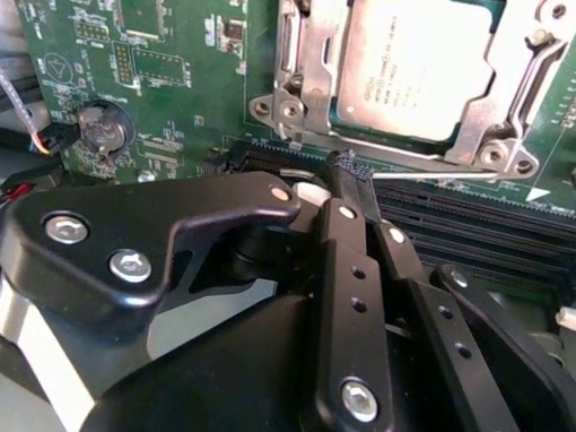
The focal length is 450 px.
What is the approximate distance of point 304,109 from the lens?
0.152 metres

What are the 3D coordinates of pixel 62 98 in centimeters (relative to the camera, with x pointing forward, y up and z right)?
(18.8, 4.9, -9.4)

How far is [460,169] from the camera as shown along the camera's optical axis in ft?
0.504

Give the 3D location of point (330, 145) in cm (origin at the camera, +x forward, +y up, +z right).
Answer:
(16.3, 2.6, 1.6)

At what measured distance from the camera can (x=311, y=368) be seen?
0.068m

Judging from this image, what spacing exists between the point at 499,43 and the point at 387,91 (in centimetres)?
3.4

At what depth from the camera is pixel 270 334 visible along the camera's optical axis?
78mm

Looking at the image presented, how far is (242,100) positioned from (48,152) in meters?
0.085

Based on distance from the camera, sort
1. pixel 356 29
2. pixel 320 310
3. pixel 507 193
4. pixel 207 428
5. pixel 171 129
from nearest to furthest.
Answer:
1. pixel 207 428
2. pixel 320 310
3. pixel 356 29
4. pixel 507 193
5. pixel 171 129

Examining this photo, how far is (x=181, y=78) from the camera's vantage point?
0.543 ft

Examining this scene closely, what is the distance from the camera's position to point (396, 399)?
2.96 inches

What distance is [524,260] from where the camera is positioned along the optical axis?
17.0 centimetres

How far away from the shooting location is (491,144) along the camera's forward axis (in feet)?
0.462

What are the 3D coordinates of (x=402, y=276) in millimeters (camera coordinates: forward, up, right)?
(108, -15, 28)

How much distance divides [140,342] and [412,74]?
106mm

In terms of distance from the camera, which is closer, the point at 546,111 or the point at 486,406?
the point at 486,406

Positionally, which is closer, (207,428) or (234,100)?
(207,428)

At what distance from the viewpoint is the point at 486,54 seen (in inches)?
4.88

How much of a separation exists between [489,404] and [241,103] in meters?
0.128

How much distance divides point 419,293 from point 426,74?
7.0cm

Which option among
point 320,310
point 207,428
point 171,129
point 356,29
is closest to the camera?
point 207,428

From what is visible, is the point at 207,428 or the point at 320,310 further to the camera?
the point at 320,310

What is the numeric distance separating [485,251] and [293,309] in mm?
117
